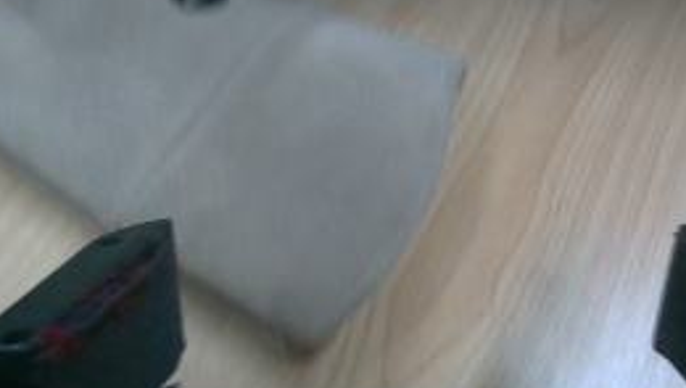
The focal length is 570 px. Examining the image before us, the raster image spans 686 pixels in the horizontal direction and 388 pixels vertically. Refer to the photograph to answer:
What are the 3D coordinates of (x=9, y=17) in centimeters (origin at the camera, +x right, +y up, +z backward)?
(-9.8, 5.2, -17.6)

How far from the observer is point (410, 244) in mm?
147

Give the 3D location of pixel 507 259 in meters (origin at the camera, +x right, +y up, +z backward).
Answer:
(0.042, -0.017, -0.144)

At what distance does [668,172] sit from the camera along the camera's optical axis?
159mm

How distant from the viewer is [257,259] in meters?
0.142

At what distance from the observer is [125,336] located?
7.5 centimetres

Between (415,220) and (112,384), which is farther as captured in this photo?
(415,220)

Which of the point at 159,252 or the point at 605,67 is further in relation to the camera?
the point at 605,67

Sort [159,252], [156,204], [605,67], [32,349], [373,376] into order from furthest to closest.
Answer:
[605,67]
[156,204]
[373,376]
[159,252]
[32,349]

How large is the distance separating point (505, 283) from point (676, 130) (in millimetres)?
77

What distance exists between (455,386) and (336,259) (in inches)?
1.65

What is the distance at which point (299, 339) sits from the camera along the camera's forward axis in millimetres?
132

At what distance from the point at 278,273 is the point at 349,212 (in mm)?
25

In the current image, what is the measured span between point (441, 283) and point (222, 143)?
0.068 metres

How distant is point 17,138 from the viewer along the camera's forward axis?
0.162 m

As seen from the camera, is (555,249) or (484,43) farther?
(484,43)

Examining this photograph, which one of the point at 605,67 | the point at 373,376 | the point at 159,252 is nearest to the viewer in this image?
the point at 159,252

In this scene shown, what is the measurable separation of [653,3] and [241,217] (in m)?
0.162

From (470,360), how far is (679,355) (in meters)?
0.051

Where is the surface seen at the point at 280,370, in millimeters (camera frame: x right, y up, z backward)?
(-14, -40, -128)

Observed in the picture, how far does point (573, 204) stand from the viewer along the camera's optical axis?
6.03 inches

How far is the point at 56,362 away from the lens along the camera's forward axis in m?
0.061

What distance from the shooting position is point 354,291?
139 millimetres
